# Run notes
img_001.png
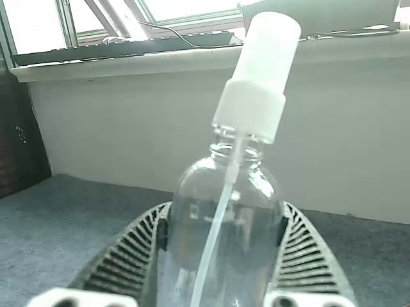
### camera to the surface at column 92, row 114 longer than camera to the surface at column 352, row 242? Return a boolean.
True

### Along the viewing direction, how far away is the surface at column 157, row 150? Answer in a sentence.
Along the camera's viewing axis, the surface at column 157, row 150 is 57.1 centimetres out.

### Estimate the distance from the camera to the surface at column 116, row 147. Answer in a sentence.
The distance from the camera to the surface at column 116, row 147 is 61.5 centimetres.

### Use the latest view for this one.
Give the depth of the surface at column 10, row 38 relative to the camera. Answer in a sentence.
The estimated depth of the surface at column 10, row 38 from the camera is 59.8 centimetres.

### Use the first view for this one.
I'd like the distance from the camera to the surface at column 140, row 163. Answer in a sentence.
The distance from the camera to the surface at column 140, row 163 comes out to 60.3 centimetres.

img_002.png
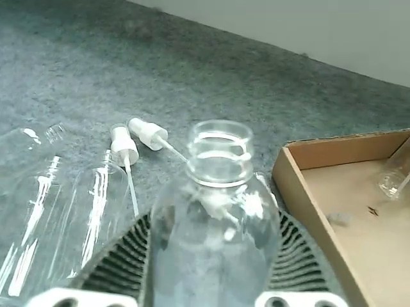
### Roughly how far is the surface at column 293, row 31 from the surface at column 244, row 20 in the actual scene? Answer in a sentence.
Going straight from the surface at column 293, row 31 to the surface at column 244, row 20 covers 7.2 centimetres.

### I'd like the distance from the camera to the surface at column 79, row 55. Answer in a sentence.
The camera is separated from the surface at column 79, row 55 by 36.5 centimetres.

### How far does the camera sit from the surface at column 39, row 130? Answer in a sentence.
Looking through the camera, the surface at column 39, row 130 is about 28.2 centimetres away.

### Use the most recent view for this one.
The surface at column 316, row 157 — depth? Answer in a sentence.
The surface at column 316, row 157 is at a depth of 28.1 centimetres.

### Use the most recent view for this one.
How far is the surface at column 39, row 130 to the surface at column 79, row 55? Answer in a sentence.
The estimated distance from the surface at column 79, row 55 to the surface at column 39, row 130 is 13.0 centimetres.

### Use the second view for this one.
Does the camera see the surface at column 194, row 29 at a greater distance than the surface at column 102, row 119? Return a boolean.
True

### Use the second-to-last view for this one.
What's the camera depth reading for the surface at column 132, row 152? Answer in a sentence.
The distance from the camera to the surface at column 132, row 152 is 60.1 centimetres.

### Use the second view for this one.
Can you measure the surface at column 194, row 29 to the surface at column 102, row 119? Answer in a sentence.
The segment joining the surface at column 194, row 29 and the surface at column 102, row 119 has a length of 22.4 centimetres.

